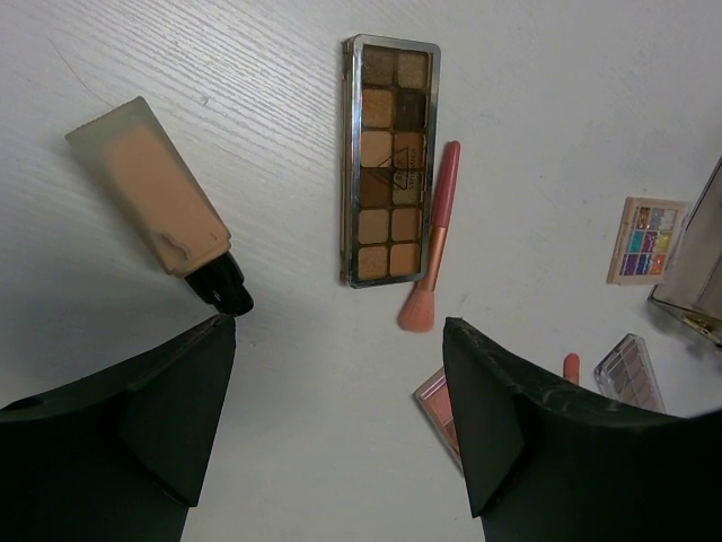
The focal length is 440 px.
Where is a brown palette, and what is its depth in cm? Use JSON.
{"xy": [392, 81], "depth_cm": 23.2}
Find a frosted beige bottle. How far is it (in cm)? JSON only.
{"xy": [126, 149], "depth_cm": 16.7}
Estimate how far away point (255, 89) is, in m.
0.209
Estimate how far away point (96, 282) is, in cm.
20.1
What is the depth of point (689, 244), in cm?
39.6
